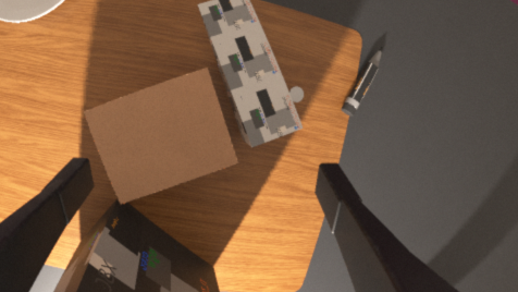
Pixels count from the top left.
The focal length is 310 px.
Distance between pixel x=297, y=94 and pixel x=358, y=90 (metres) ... 0.081 metres
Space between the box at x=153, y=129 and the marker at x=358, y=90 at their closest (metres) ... 0.150 metres
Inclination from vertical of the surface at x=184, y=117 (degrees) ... 90°
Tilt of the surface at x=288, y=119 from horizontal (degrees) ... 16°
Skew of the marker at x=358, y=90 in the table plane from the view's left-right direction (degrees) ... 56°
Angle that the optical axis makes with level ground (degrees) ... 71°
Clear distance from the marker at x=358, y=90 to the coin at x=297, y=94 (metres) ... 0.054 metres
